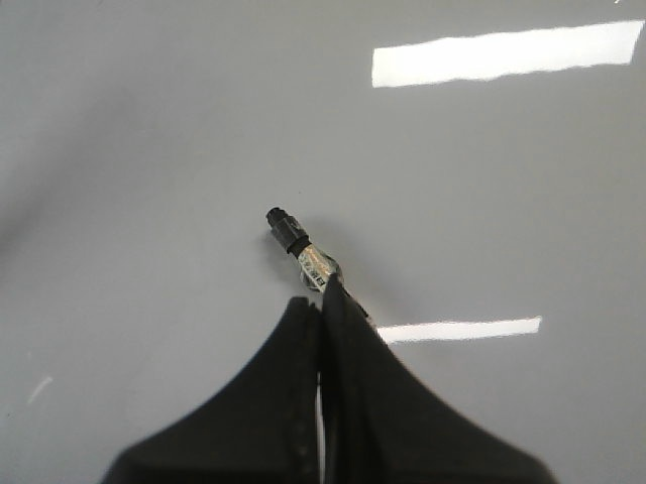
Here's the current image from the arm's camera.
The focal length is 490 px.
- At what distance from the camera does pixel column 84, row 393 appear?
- I'd say 36.0 centimetres.
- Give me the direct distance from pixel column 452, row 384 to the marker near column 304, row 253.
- Roughly 14.1 centimetres.
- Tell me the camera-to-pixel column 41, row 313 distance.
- 37.8 centimetres, roughly.
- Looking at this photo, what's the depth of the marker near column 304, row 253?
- That's 36.6 centimetres.
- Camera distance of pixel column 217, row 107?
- Depth: 42.8 centimetres.
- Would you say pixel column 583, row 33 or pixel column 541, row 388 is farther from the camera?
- Pixel column 583, row 33.
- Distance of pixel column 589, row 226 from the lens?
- Maybe 38.6 centimetres.
